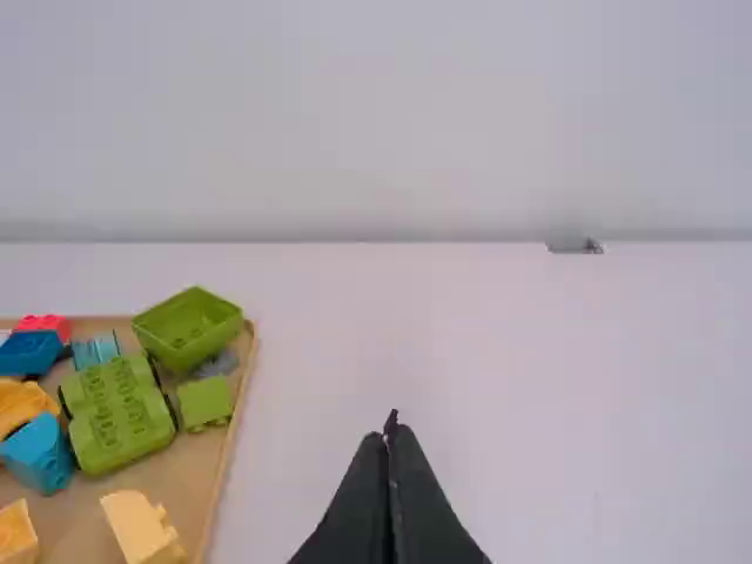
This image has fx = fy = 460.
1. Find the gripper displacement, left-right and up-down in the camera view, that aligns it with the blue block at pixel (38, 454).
left 20.5 centimetres, then down 13.3 centimetres
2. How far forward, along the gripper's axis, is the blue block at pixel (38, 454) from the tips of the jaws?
12.6 centimetres
